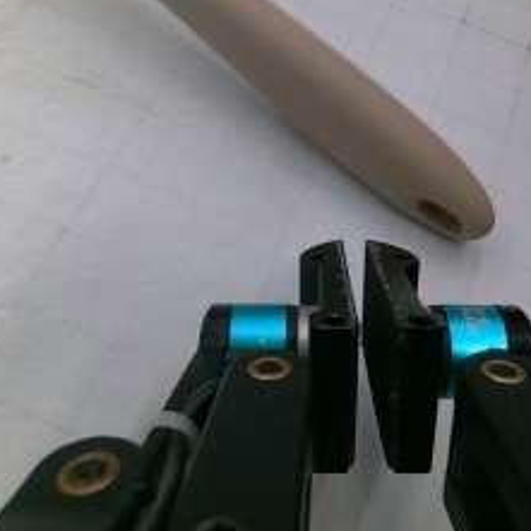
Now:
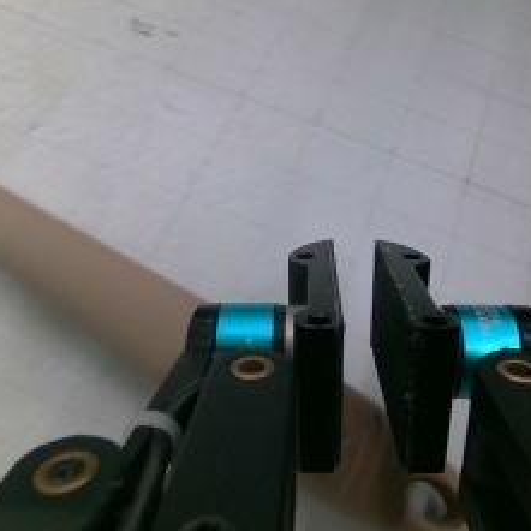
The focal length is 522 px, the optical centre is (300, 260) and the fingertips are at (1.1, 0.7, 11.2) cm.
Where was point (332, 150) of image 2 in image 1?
out of view
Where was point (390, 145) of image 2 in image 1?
out of view
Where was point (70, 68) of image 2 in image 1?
out of view
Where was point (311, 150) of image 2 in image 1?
out of view
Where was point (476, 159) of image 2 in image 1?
[473, 4]
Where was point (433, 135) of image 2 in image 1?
out of view
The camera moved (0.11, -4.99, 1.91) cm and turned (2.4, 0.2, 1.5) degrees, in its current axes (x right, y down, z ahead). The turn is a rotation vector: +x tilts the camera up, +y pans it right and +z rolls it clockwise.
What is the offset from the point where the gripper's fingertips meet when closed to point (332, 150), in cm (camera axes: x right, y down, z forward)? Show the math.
Same point in image 1: out of view, so can't triangulate
Depth by eye ≈ 15.5 cm
Right of the camera = (x − centre x) × depth ÷ focal length = (332 − 300) × 15.5 ÷ 522 = 1.0 cm
Down from the camera = (y − centre y) × depth ÷ focal length = (150 − 260) × 15.5 ÷ 522 = -3.3 cm
Offset = (right, down, depth) − fingertips = (1.0, -3.3, 15.5) − (1.1, 0.7, 11.2) = (-0.1, -4.0, 4.3) cm
Is that point where the fingertips would close? no
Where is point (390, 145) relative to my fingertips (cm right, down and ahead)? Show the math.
Same point in image 1: out of view, so can't triangulate
Depth by eye ≈ 15.9 cm
Right of the camera = (x − centre x) × depth ÷ focal length = (390 − 300) × 15.9 ÷ 522 = 2.7 cm
Down from the camera = (y − centre y) × depth ÷ focal length = (145 − 260) × 15.9 ÷ 522 = -3.5 cm
Offset = (right, down, depth) − fingertips = (2.7, -3.5, 15.9) − (1.1, 0.7, 11.2) = (1.6, -4.2, 4.7) cm
Is that point where the fingertips would close? no
